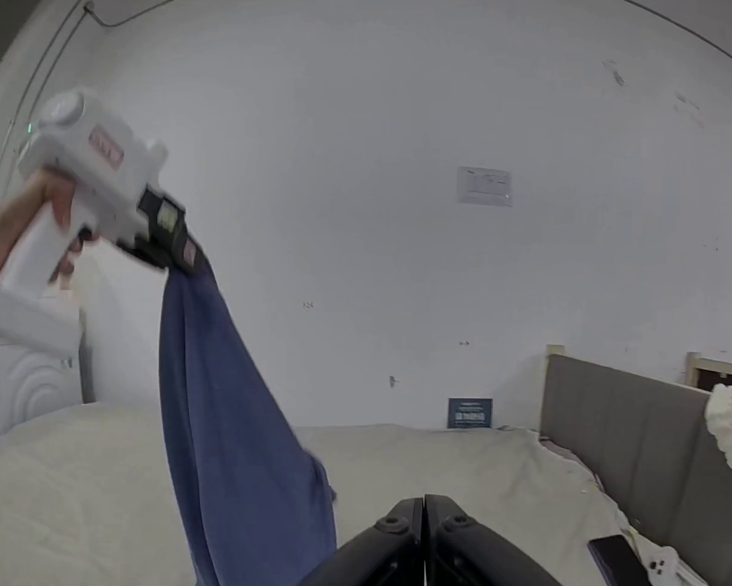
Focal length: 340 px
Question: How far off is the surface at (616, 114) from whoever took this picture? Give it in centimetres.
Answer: Approx. 124 centimeters.

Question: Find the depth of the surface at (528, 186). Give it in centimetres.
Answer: Approx. 127 centimeters.

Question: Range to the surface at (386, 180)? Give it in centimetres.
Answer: Approx. 135 centimeters.

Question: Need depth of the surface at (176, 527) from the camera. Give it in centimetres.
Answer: Approx. 51 centimeters.

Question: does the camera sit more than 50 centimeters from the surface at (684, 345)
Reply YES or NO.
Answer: YES.

